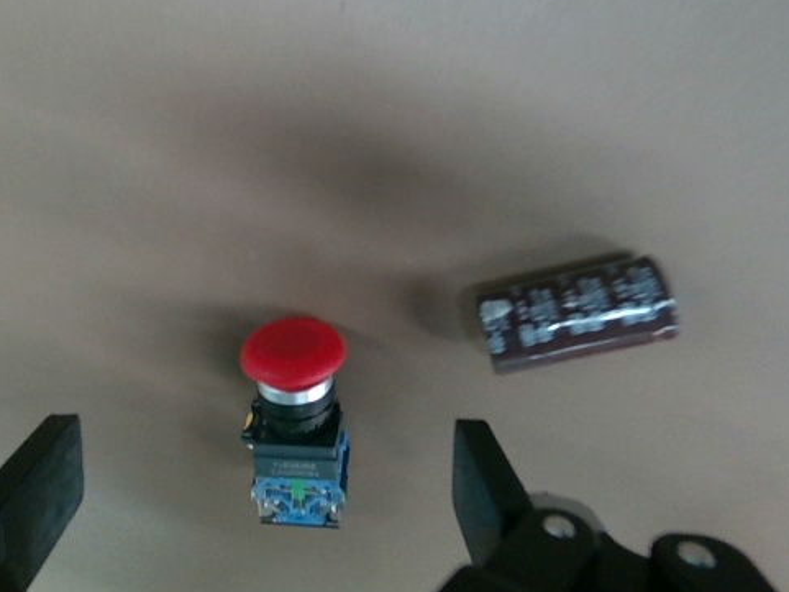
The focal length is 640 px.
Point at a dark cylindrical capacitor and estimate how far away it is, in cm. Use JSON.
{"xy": [578, 309], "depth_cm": 21.3}
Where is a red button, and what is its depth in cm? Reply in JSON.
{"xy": [294, 374], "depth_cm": 22.3}
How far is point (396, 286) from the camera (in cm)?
24.3
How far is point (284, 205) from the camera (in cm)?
23.8
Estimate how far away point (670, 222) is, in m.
0.223
